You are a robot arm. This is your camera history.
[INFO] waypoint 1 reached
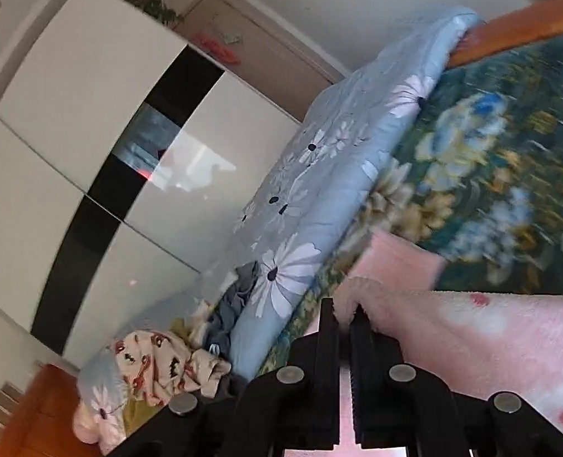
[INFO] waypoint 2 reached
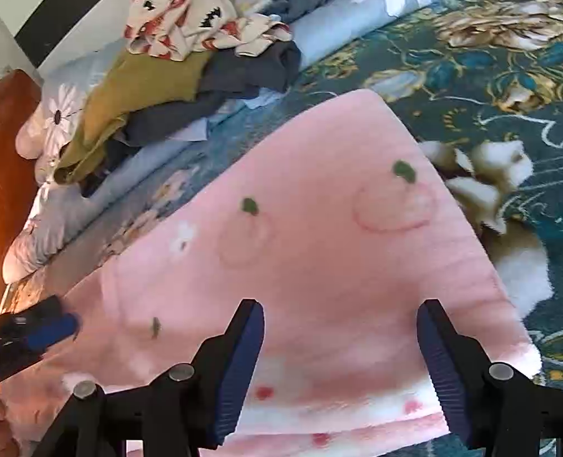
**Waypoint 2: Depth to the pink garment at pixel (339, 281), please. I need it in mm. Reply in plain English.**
Around 154 millimeters.

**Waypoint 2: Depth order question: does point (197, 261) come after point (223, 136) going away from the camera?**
No

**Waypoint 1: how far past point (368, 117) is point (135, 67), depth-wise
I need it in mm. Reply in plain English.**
About 953 millimeters further away.

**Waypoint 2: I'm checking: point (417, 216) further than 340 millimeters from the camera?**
No

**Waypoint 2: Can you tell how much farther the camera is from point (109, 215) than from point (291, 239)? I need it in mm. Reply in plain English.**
Depth difference is 392 millimeters.

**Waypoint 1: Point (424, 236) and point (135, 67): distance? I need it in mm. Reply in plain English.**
About 1845 millimeters, straight-line.

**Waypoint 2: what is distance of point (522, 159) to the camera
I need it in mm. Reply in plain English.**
Looks like 176 millimeters.

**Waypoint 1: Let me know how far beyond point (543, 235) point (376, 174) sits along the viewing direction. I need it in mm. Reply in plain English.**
My estimate is 376 millimeters.

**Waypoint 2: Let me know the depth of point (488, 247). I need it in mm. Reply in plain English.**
I'd estimate 160 millimeters.

